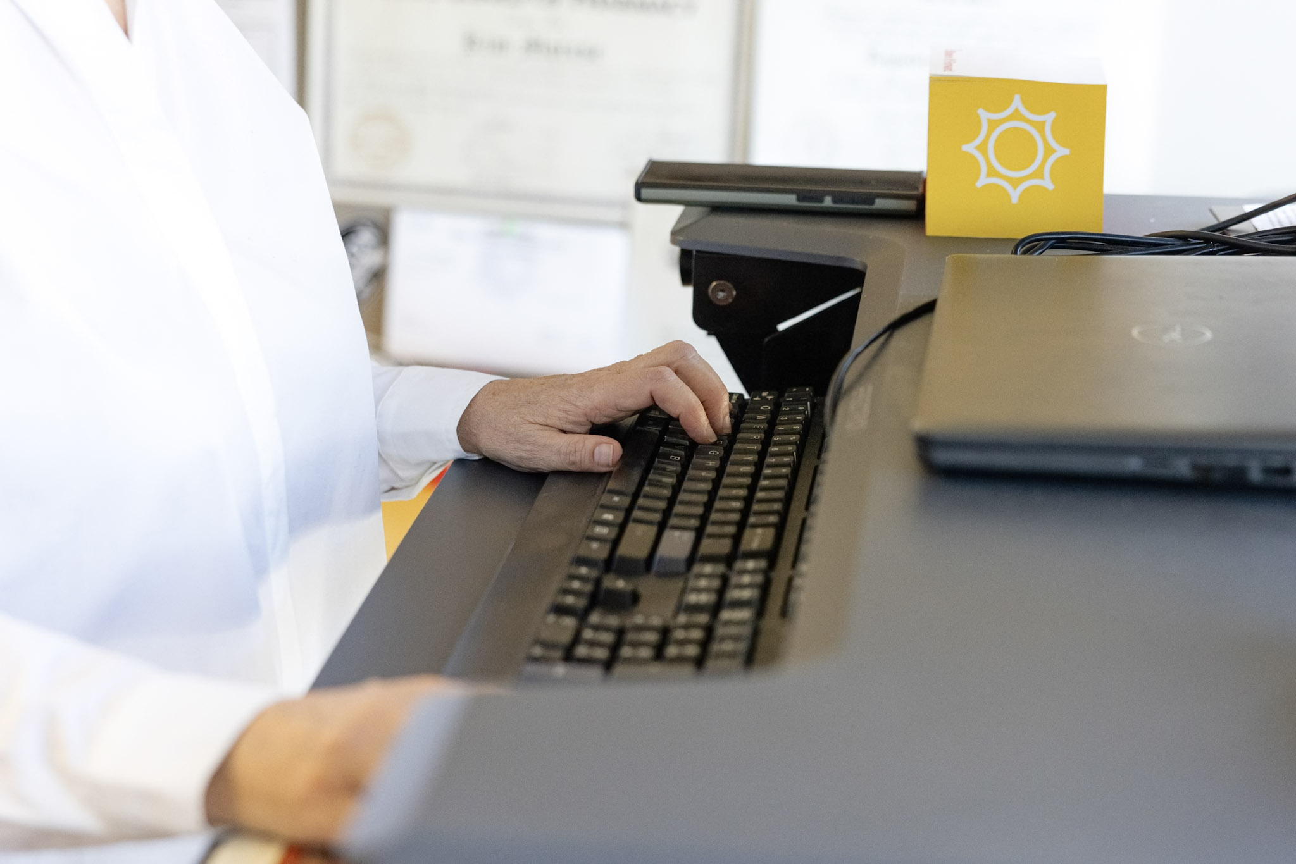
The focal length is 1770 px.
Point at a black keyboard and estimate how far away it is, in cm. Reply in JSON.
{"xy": [690, 548], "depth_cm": 97.7}
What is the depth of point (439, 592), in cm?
100.1
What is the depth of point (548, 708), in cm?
76.5
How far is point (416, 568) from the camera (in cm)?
102.7
